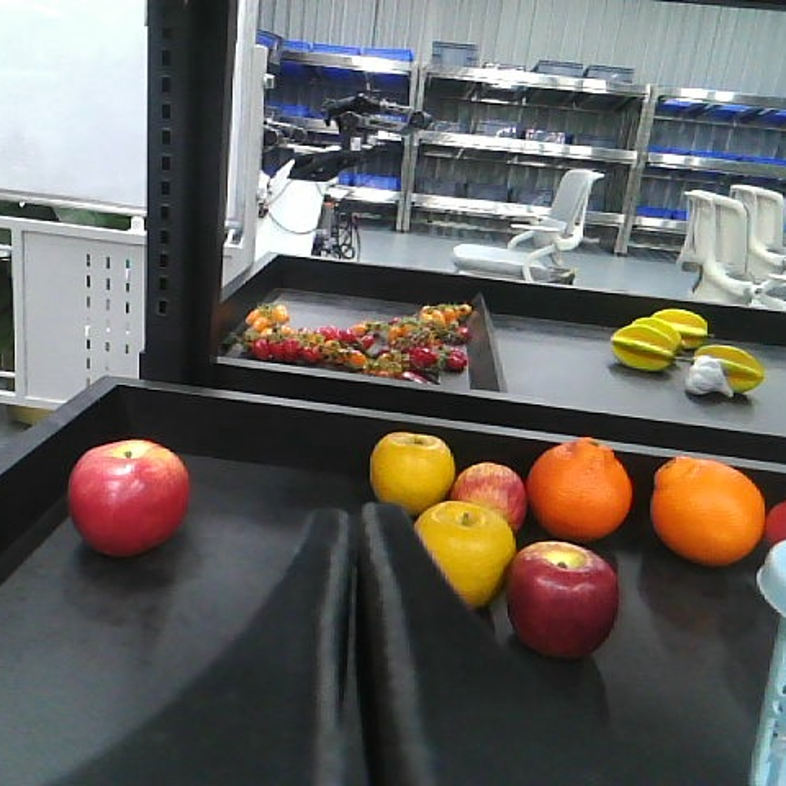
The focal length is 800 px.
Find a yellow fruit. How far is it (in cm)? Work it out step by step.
Pixel: (467, 539)
Endpoints: (445, 502), (500, 588)
Span in pixels = √((500 - 445)² + (588 - 502)²) = 102 px
True span ≈ 7.9 cm
Depth = focal length · true span / span in pixels = 800 · 7.9 / 102 = 62.0 cm
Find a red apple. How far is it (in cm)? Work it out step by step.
Pixel: (130, 483)
Endpoints: (69, 497), (187, 497)
Span in pixels = 187 - 69 = 118 px
True span ≈ 9.1 cm
Depth = focal length · true span / span in pixels = 800 · 9.1 / 118 = 61.7 cm
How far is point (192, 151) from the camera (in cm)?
82.1
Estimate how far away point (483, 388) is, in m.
1.117
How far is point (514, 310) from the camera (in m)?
1.630
